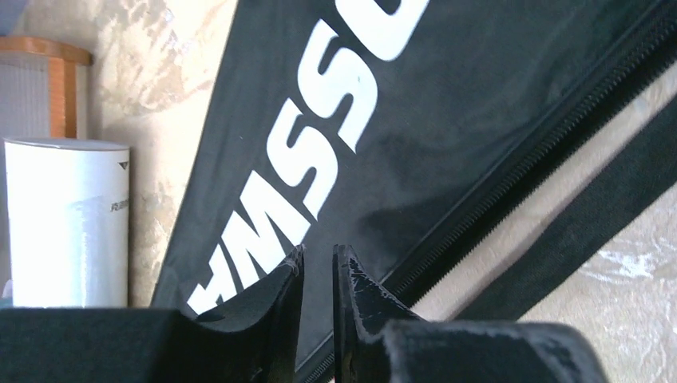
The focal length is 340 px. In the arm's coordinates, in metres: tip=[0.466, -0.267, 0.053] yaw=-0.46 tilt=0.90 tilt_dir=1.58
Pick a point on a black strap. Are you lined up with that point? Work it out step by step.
Black strap: pixel (638, 175)
Spot straight below the gripper: (355, 242)
Gap right in the image: about 0.110 m
Gap up in the image: about 0.033 m
Image right, in the arm's axes = (cos(yaw), sin(yaw)) = (cos(-0.46), sin(-0.46)) = (0.896, -0.444)
Image up, in the arm's axes = (-sin(yaw), cos(yaw)) = (0.444, 0.896)
Move = gap right * image right + gap up * image up = 0.110 * (0.896, -0.444) + 0.033 * (0.444, 0.896) = (0.113, -0.019) m
New position = tip + move = (0.466, -0.267) + (0.113, -0.019) = (0.579, -0.286) m
Distance to move = sqrt(0.113^2 + (-0.019)^2) = 0.115 m
Lined up (within 0.02 m)? 0.115 >= 0.02, so no
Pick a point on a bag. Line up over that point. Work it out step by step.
Bag: pixel (402, 109)
Spot straight below the gripper: (355, 242)
Gap right in the image: about 0.025 m
Gap up in the image: about 0.063 m
Image right, in the arm's axes = (cos(yaw), sin(yaw)) = (cos(-0.46), sin(-0.46)) = (0.896, -0.444)
Image up, in the arm's axes = (-sin(yaw), cos(yaw)) = (0.444, 0.896)
Move = gap right * image right + gap up * image up = 0.025 * (0.896, -0.444) + 0.063 * (0.444, 0.896) = (0.050, 0.045) m
New position = tip + move = (0.466, -0.267) + (0.050, 0.045) = (0.516, -0.222) m
Distance to move = sqrt(0.050^2 + 0.045^2) = 0.067 m
Lined up before the move (within 0.02 m)? 0.067 >= 0.02, so no
